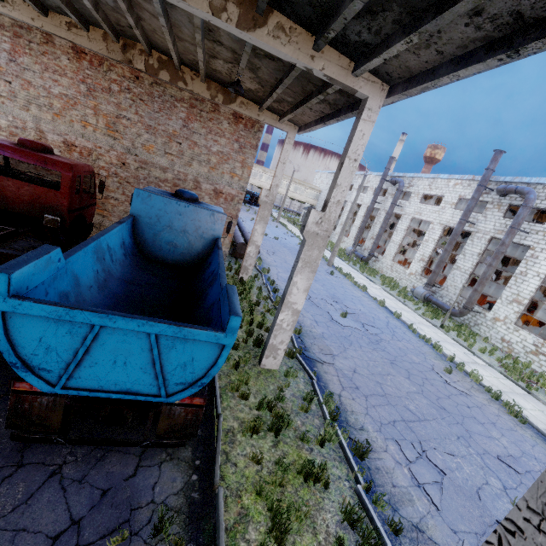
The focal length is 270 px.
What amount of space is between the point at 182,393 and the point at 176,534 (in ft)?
6.71

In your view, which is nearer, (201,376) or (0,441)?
(201,376)

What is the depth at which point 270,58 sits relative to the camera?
7.43 m

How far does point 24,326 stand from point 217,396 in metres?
4.30

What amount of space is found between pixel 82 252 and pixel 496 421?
44.7 ft

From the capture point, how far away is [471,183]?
23.5m

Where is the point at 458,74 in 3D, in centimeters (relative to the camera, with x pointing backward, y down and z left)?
(-456, -331, -310)

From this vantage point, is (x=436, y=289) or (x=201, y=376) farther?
(x=436, y=289)

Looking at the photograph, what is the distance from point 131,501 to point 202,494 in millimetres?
1084

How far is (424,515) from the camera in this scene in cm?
551

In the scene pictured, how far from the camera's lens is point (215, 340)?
3.83m

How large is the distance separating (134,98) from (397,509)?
15902 mm

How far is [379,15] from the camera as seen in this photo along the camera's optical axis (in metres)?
4.45

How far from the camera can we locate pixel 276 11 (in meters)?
5.28

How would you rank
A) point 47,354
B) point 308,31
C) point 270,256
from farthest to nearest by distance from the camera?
point 270,256 → point 308,31 → point 47,354

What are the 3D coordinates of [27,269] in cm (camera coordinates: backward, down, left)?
(-330, -5, 297)

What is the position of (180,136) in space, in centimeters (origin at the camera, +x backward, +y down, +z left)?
(-1238, -617, 420)

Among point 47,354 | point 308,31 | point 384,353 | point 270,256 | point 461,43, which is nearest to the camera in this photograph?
point 47,354

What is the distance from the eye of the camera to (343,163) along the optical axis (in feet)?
21.7

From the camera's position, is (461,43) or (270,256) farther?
(270,256)

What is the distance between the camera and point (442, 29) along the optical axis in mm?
4195

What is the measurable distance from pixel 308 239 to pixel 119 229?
4839 mm

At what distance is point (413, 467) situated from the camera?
6531mm
